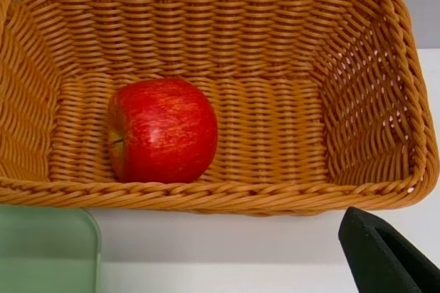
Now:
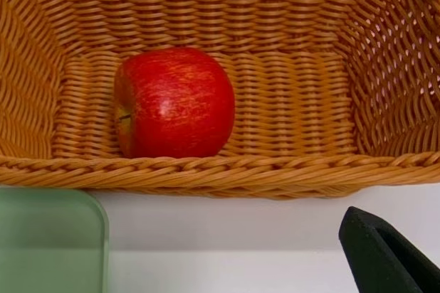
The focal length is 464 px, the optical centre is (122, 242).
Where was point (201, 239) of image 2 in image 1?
[186, 251]
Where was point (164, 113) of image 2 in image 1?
[154, 141]
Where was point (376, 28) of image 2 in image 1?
[347, 61]
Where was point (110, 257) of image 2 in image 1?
[102, 268]
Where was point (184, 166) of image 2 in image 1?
[172, 190]
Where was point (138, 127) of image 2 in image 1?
[130, 152]
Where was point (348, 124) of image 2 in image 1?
[321, 148]
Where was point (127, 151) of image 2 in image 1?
[119, 172]
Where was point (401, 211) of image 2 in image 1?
hidden
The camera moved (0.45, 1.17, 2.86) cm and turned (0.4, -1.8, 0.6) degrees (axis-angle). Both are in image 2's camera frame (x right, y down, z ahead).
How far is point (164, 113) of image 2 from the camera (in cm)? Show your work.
Same point in image 1: (154, 141)
Lens distortion: small
With the camera's turn undone = (154, 141) rotated by (-0.4, 1.8, -0.6) degrees = (168, 144)
Parallax in y = 144 - 113 = 31 px
Pixels from centre = 144 - 242 = -98 px
Depth = (focal length * move down - pixels from centre * move ahead) / parallax = (464 * 1.17 - (-98) * 2.86) / 31 = (542.88 - (-280.28)) / 31 = 823.16 / 31 = 26.6 cm
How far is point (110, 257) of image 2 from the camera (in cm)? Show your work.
Same point in image 1: (102, 268)
Lens distortion: small
With the camera's turn undone = (102, 268) rotated by (-0.4, 1.8, -0.6) degrees = (117, 271)
Parallax in y = 271 - 257 = 14 px
Pixels from centre = 271 - 242 = 29 px
Depth = (focal length * move down - pixels from centre * move ahead) / parallax = (464 * 1.17 - 29 * 2.86) / 14 = (542.88 - 82.94) / 14 = 459.94 / 14 = 32.9 cm
